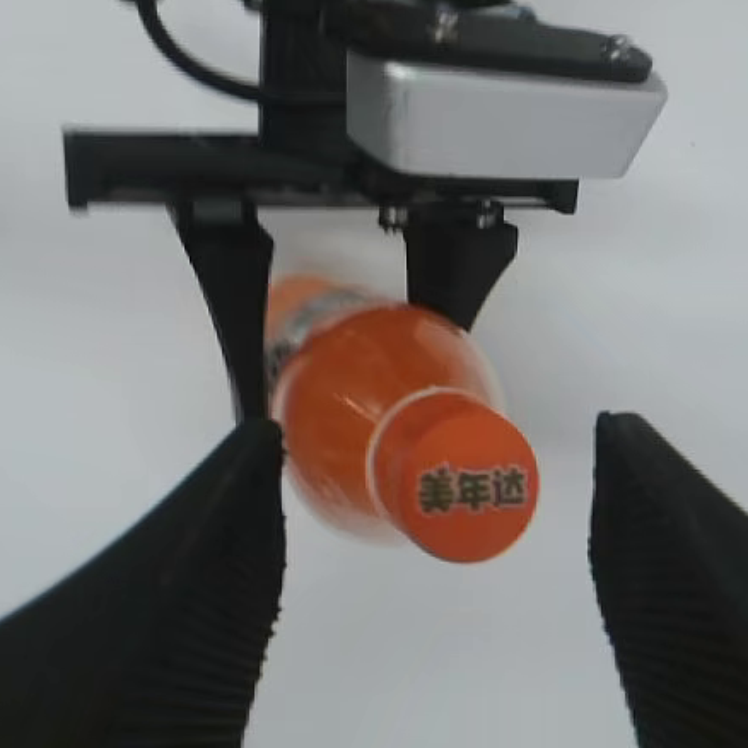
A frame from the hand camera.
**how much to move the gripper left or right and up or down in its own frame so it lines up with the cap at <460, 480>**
Move the gripper 0.1 in right and 0.9 in down.

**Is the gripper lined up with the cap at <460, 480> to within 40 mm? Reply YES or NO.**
YES

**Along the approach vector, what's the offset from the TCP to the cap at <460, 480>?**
Looks like 1.3 in.

